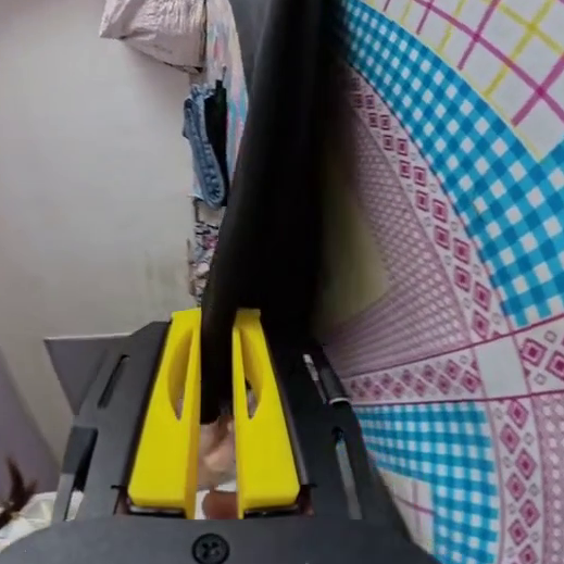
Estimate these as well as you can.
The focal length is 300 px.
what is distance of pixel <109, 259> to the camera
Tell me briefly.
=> Its depth is about 2.12 m.
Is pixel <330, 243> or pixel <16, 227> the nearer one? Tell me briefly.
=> Pretty sure it's pixel <330, 243>.
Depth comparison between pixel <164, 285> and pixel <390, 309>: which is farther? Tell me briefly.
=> Probably pixel <164, 285>.
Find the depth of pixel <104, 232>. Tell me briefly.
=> It's 2.03 m away.
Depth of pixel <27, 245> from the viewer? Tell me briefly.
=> Roughly 1.87 m from the viewpoint.
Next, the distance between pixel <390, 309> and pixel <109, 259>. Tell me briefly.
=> Estimated: 2.39 m.
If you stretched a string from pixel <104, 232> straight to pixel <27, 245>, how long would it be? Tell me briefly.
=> 0.70 m
